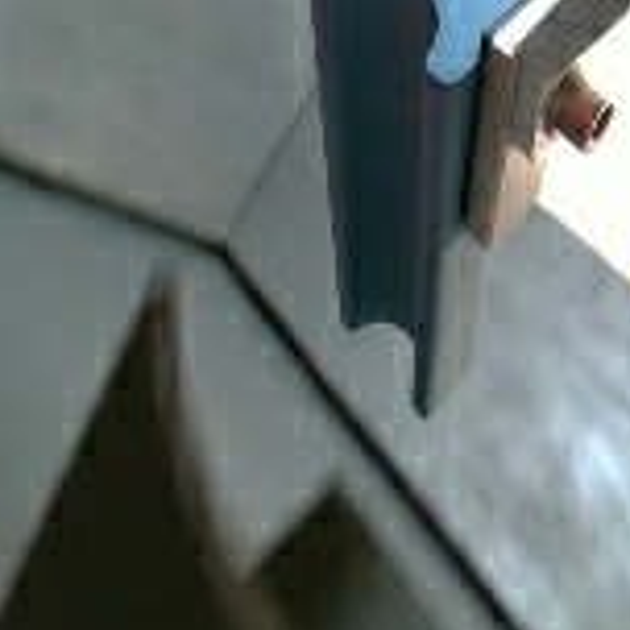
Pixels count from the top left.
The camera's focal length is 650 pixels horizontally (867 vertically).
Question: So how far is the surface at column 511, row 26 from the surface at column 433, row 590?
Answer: approx 23.2 cm

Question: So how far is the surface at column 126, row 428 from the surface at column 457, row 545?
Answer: approx 22.8 cm

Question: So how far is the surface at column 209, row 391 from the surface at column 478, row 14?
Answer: approx 21.2 cm

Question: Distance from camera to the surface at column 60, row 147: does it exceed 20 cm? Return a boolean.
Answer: True

